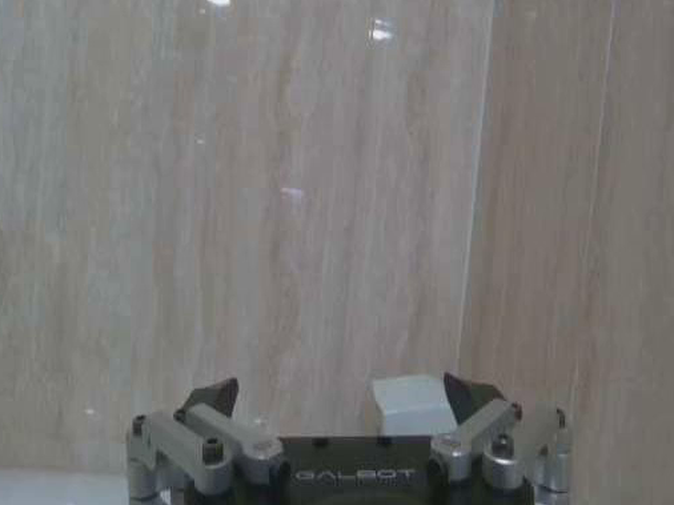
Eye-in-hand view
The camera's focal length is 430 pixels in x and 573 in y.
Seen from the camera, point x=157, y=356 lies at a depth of 62 centimetres.
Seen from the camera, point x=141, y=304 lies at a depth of 61 centimetres.
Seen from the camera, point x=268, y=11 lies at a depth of 61 centimetres.
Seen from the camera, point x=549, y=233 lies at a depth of 49 centimetres.
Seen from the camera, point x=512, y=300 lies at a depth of 55 centimetres.
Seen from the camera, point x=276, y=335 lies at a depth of 64 centimetres.
